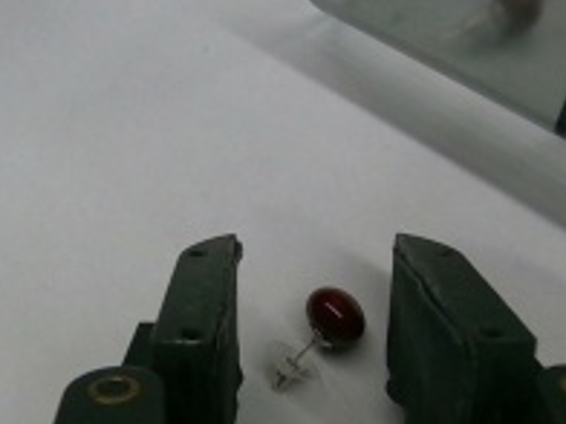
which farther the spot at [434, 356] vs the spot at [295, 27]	The spot at [295, 27]
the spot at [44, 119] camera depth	15.3cm
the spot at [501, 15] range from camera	10.3cm
